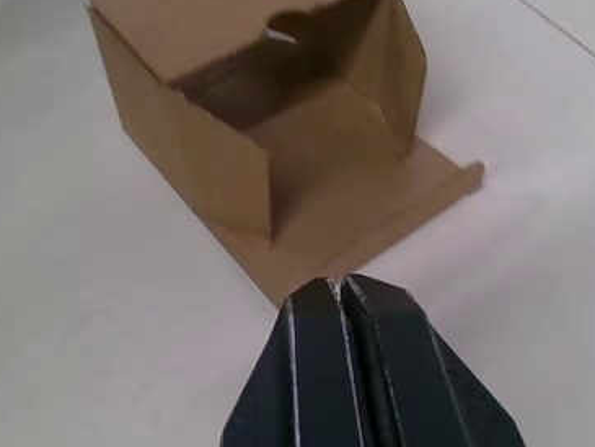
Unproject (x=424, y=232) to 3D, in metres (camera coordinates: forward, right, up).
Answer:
(0.260, 0.051, -0.004)

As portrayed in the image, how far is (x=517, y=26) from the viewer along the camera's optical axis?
34.3 centimetres

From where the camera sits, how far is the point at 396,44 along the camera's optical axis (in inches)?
10.65

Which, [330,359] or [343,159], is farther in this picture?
[343,159]

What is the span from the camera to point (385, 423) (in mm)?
63

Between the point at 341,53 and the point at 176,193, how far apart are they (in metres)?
0.102

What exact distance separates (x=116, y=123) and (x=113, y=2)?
0.066 m

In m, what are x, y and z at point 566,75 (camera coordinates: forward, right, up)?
(0.318, 0.131, 0.072)

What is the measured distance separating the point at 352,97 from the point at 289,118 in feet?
0.107

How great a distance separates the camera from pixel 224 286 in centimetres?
24.9

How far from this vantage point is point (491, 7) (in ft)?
1.158

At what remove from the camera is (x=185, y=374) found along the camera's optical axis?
22.6 cm

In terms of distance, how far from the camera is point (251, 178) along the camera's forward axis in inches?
9.34

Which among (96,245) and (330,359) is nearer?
(330,359)

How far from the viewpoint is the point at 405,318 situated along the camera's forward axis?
7.6 cm

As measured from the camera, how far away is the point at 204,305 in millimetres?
243

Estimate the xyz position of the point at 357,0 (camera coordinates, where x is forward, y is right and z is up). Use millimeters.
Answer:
(273, 25, 92)

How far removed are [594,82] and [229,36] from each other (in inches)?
7.16

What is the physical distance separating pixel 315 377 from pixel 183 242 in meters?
0.202

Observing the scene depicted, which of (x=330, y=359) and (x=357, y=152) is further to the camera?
(x=357, y=152)

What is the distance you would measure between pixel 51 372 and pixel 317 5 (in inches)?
6.83
